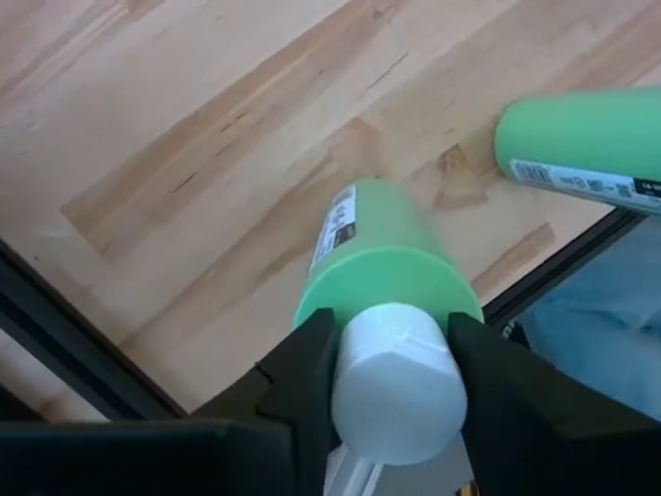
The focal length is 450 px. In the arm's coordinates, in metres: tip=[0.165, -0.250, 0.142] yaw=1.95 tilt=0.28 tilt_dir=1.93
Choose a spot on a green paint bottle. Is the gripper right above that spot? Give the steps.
Green paint bottle: pixel (380, 262)
Spot straight below the gripper: (391, 330)
Gap right in the image ≈ -0.002 m
Gap up in the image ≈ 0.017 m
Image right, in the arm's axes = (cos(yaw), sin(yaw)) = (cos(1.95), sin(1.95)) = (-0.370, 0.929)
Image up, in the arm's axes = (-sin(yaw), cos(yaw)) = (-0.929, -0.370)
Move = gap right * image right + gap up * image up = -0.002 * (-0.370, 0.929) + 0.017 * (-0.929, -0.370) = (-0.015, -0.008) m
Goal = tip + move = (0.165, -0.250) + (-0.015, -0.008) = (0.150, -0.258) m
Length of the move = sqrt((-0.015)^2 + (-0.008)^2) = 0.017 m
Lined up (within 0.02 m)? 0.017 < 0.02, so yes
